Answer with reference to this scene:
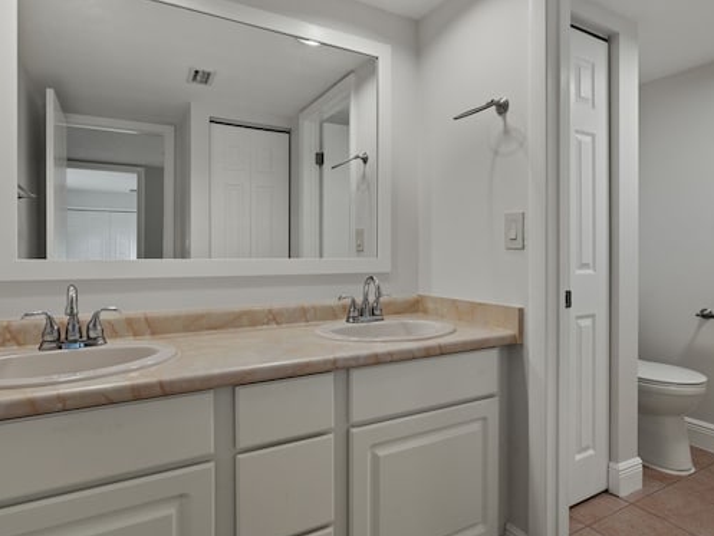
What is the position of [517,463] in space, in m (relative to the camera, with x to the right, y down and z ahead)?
(0.57, 0.69, 1.59)

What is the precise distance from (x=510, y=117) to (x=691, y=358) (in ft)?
6.54

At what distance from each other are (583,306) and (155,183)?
1.79 meters

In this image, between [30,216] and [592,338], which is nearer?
[30,216]

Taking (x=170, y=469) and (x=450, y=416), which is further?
(x=450, y=416)

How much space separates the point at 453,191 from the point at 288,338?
922 millimetres

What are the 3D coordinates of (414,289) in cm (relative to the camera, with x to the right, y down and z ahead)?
(27, 10, 207)

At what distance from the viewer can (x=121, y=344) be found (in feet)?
4.53

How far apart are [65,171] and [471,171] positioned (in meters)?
1.44

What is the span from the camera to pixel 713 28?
2075 millimetres

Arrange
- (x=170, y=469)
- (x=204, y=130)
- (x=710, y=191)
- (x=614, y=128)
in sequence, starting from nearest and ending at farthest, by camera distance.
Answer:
(x=170, y=469) < (x=204, y=130) < (x=614, y=128) < (x=710, y=191)

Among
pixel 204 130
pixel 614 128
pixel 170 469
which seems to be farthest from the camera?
pixel 614 128

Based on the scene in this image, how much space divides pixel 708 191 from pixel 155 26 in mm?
2873

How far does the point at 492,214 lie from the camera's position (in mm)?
1682

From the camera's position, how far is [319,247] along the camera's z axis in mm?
1882

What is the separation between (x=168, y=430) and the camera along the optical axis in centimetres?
104

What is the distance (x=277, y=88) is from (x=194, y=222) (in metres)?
0.64

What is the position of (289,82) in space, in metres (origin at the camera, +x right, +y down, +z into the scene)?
(-0.27, -0.76, 1.82)

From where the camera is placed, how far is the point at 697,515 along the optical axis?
1.84m

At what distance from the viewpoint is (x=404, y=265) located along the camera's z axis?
2.05 m

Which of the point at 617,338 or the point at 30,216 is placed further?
the point at 617,338

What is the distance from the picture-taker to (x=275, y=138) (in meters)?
1.78

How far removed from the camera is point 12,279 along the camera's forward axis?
1345 mm
